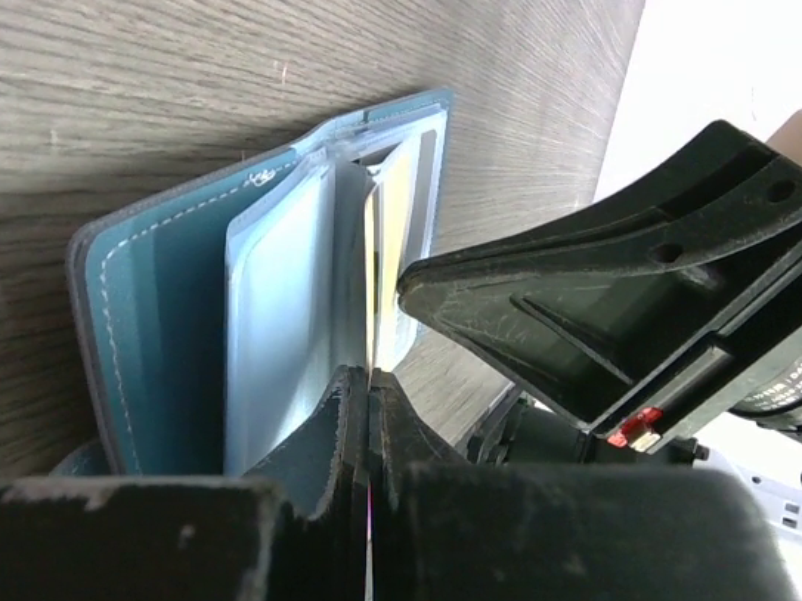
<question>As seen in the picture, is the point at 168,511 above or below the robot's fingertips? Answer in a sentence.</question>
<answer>In the picture, the point at 168,511 is below the robot's fingertips.</answer>
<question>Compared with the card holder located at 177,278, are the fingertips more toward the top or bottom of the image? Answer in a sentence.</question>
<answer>The fingertips are closer to the bottom edge than the card holder located at 177,278.</answer>
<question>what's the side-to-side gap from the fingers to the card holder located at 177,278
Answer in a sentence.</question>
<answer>The left/right displacement of the card holder located at 177,278 relative to the tool tip is 3.4 cm to the left.</answer>
